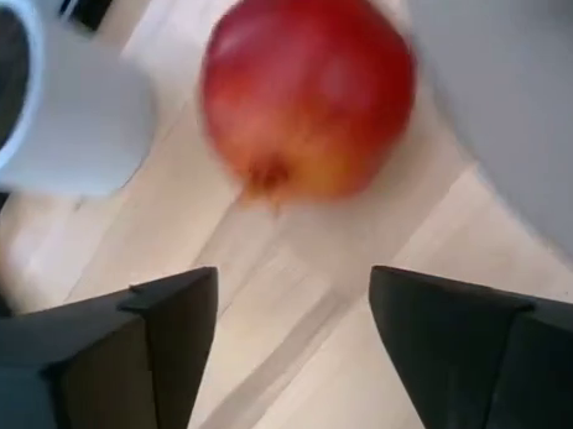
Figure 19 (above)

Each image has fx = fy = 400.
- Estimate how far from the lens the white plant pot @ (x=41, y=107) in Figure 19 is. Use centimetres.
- about 16.6 cm
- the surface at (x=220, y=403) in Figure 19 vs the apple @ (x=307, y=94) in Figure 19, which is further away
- the surface at (x=220, y=403) in Figure 19
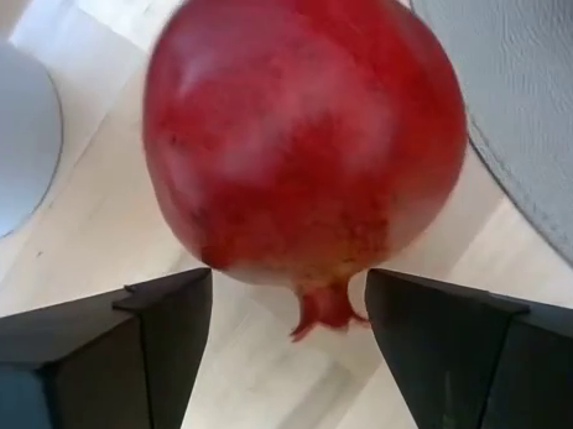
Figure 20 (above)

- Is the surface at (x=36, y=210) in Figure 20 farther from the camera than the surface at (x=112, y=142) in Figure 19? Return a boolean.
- false
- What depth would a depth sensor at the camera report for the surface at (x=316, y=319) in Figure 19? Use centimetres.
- about 18.9 cm
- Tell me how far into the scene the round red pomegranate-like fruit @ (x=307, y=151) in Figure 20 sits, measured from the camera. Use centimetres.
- about 9.0 cm
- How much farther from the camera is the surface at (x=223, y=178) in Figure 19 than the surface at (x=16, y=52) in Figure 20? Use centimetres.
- 6.8 cm
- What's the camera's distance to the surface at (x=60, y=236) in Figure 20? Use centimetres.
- about 16.8 cm
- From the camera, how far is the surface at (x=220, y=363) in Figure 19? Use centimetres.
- about 20.4 cm
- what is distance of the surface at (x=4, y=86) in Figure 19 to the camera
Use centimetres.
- about 17.4 cm
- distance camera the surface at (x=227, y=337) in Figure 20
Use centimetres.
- about 14.8 cm
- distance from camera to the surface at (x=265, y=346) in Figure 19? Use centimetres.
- about 19.6 cm
